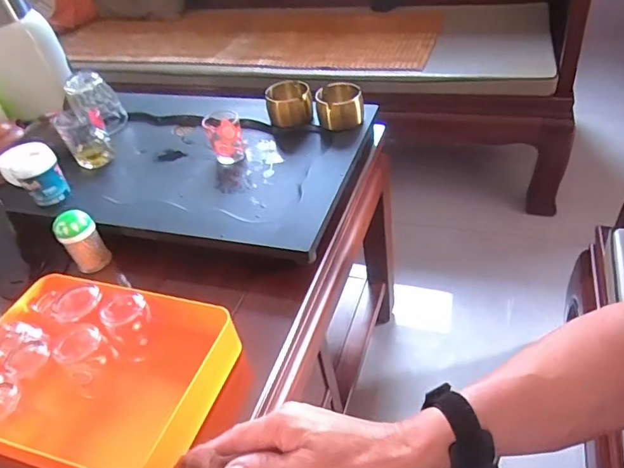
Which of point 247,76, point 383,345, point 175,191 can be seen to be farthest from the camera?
point 247,76

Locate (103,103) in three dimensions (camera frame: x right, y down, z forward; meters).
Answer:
(-0.372, -0.233, 0.899)

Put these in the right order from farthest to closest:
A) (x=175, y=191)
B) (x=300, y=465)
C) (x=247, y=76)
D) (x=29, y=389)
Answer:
(x=247, y=76)
(x=175, y=191)
(x=29, y=389)
(x=300, y=465)

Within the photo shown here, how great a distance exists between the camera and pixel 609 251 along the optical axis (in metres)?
0.754

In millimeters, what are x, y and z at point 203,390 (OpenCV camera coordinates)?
(-114, 166, 525)

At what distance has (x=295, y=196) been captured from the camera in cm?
69.7

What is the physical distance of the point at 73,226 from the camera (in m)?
0.664

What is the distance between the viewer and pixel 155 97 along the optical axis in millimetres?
976

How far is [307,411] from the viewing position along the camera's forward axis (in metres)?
0.349

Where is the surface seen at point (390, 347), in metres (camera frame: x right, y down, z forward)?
(0.190, 0.271, 1.157)

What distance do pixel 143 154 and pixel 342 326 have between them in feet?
1.682

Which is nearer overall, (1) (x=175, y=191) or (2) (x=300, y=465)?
(2) (x=300, y=465)

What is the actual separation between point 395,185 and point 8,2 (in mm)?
1044

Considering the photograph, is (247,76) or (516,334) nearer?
(516,334)

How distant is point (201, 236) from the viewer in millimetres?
657

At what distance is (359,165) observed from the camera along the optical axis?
78.7 cm

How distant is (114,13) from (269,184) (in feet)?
5.041

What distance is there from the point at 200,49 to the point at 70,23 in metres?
0.665

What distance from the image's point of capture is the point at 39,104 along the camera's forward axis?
952 mm

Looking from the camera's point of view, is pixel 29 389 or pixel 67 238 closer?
pixel 29 389

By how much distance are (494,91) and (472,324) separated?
0.596 meters

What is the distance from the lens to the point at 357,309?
42.86 inches

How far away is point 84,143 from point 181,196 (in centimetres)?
22.9
